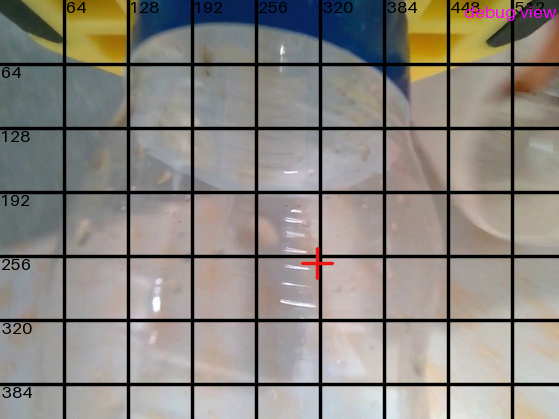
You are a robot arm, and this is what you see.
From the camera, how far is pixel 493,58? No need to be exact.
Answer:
about 16 cm
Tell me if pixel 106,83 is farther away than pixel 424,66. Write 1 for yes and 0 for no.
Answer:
1
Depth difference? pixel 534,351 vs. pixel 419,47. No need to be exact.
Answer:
about 25 cm
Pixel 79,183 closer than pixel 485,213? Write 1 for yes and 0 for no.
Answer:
0
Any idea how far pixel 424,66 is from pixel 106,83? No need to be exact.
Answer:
about 45 cm
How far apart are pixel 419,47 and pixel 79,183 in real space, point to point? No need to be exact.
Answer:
about 57 cm
